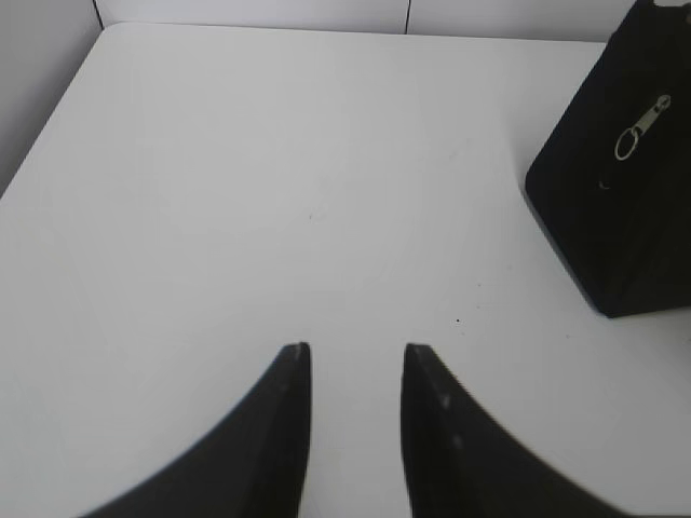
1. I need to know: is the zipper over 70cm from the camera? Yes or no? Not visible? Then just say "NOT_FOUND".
No
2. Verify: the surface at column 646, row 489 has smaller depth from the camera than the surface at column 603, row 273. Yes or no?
Yes
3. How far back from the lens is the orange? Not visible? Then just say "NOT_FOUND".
NOT_FOUND
